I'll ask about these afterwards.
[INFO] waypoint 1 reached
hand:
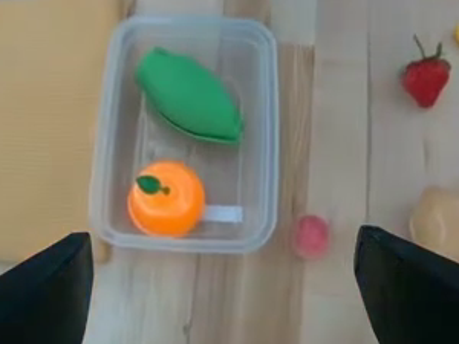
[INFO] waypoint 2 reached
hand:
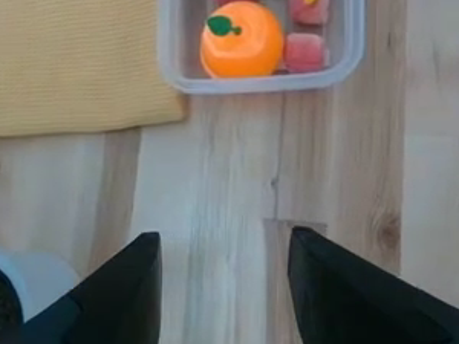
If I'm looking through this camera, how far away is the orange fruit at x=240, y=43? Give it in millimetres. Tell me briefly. About 300 mm from the camera.
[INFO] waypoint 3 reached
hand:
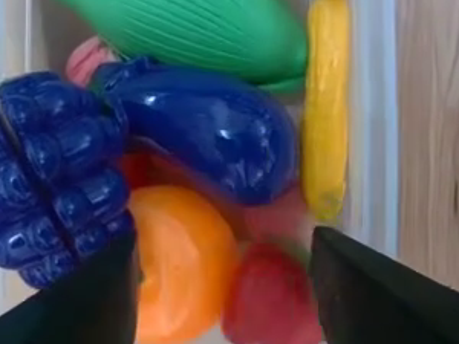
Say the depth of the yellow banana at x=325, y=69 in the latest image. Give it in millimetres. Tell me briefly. Close to 140 mm.
